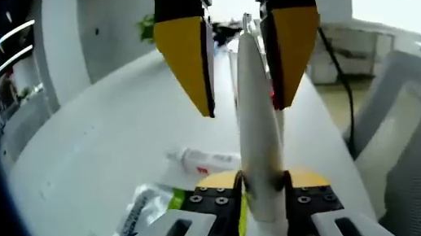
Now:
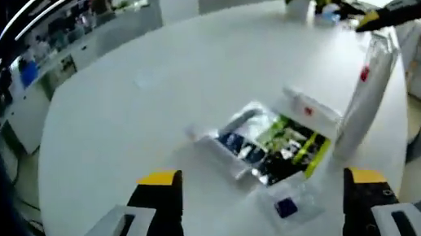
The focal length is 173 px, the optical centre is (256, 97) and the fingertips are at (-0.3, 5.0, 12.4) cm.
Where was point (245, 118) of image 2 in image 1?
[138, 209]
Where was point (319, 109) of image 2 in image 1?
[212, 162]
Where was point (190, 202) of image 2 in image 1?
out of view
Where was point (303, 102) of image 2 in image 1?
[191, 161]
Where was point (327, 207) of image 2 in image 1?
out of view
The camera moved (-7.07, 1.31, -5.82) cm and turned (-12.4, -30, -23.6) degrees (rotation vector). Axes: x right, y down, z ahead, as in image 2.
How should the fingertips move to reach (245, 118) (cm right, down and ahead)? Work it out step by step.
In image 1: (138, 209)
Lens distortion: too large to triangulate
Depth by eye ~ 29.5 cm
Right of the camera = (x - centre x) * depth / focal length = (245 - 256) * 29.5 / 173 = -1.9 cm
Down from the camera = (y - centre y) * depth / focal length = (118 - 97) * 29.5 / 173 = 3.6 cm
From the fingertips = (right, down, depth) - fingertips = (-1.9, 3.6, 29.5) - (-0.3, 5.0, 12.4) = (-1.6, -1.4, 17.1) cm
Would closing now pinch that exact spot? no
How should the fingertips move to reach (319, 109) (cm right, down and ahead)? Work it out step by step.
In image 1: (212, 162)
Lens distortion: too large to triangulate
Depth by eye ~ 27.4 cm
Right of the camera ~ 10.5 cm
Down from the camera ~ 2.0 cm
From the fingertips = (right, down, depth) - fingertips = (10.5, 2.0, 27.4) - (-0.3, 5.0, 12.4) = (10.8, -3.0, 15.0) cm
Would closing now pinch that exact spot? no
